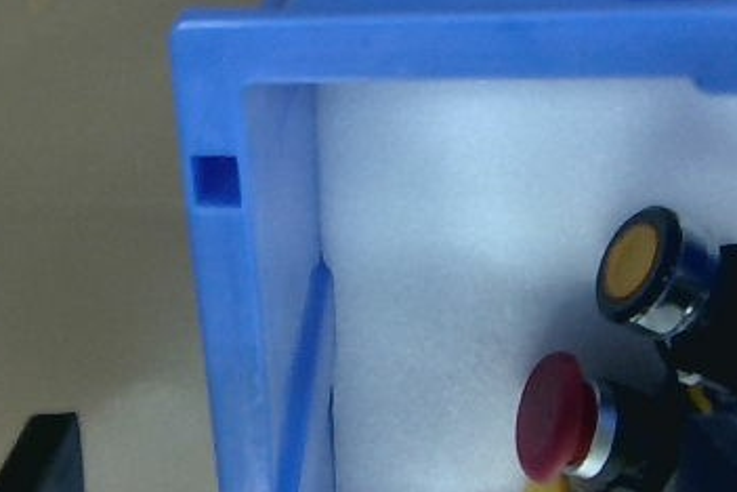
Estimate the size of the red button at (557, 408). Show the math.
Real size ≈ 3.5 cm
Endpoints: (557, 354), (557, 476)
Size in the image = 476 − 354 = 122 px
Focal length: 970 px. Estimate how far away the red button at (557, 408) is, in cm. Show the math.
Depth = focal length × real size / size in the image = 970 × 3.5 / 122 = 27.8 cm
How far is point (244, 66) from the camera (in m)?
0.164
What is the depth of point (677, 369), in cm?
26.8
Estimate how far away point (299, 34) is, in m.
0.161
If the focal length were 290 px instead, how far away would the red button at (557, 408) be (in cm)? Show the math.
Depth = focal length × real size / size in the image = 290 × 3.5 / 122 = 8.3 cm
